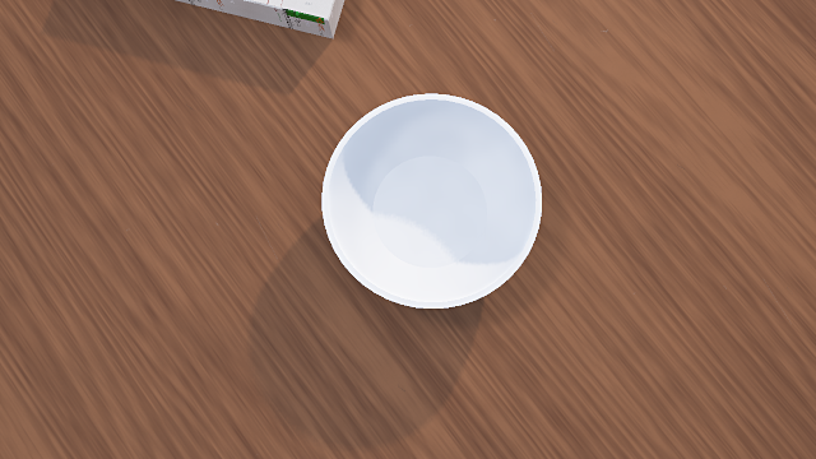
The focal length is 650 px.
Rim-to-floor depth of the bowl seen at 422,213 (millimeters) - 35mm
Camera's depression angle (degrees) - 80°
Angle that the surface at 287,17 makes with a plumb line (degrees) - 1°
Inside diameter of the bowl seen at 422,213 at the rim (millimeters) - 114mm
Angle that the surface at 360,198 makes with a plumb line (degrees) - 49°
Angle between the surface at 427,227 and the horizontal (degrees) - 0°
